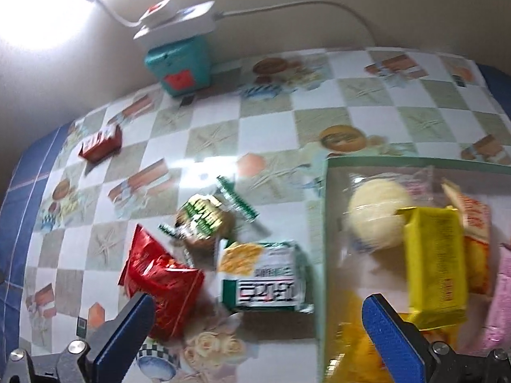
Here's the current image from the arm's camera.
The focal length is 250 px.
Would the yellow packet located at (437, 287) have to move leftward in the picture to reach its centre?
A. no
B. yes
B.
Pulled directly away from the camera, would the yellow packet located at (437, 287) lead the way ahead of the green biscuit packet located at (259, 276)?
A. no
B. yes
A.
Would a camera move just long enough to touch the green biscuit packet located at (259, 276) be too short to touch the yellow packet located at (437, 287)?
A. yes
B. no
B.
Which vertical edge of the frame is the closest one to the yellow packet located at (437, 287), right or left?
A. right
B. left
A.
